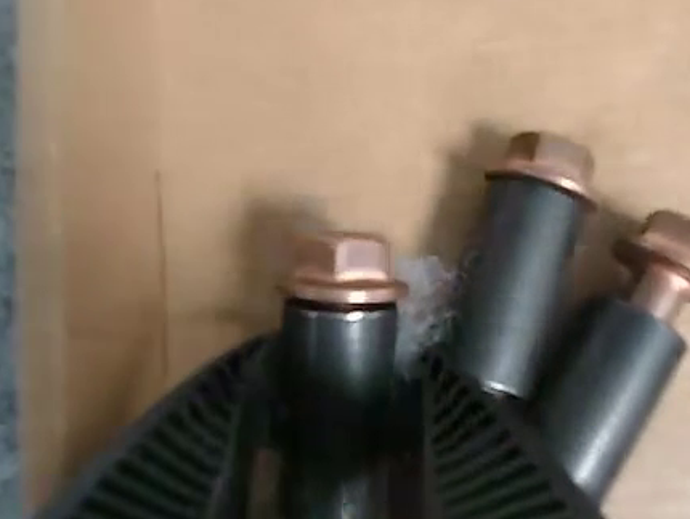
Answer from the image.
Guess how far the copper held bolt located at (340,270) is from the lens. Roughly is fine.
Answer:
Around 108 mm
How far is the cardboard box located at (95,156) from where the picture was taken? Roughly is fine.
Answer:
Around 113 mm
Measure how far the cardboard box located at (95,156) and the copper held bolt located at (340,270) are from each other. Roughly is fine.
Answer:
Around 42 mm
